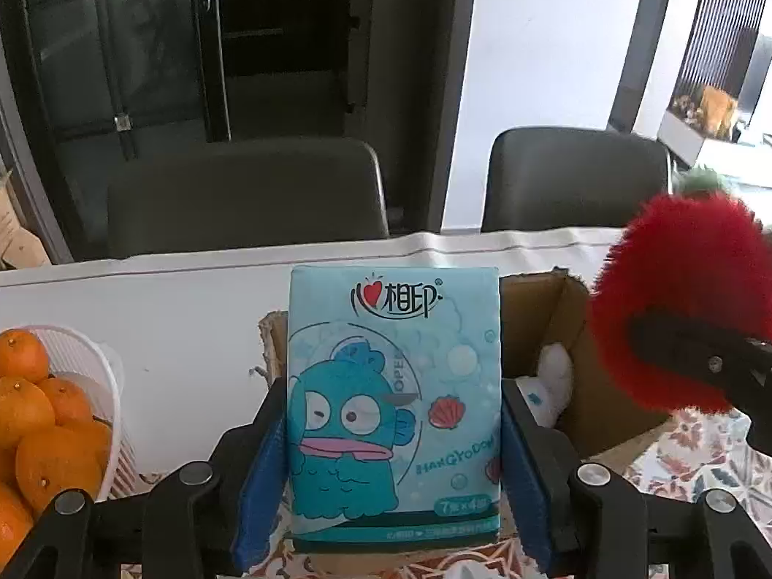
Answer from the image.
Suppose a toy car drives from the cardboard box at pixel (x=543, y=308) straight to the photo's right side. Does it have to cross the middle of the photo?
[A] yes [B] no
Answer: [B]
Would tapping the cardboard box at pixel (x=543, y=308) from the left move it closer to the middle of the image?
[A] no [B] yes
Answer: [A]
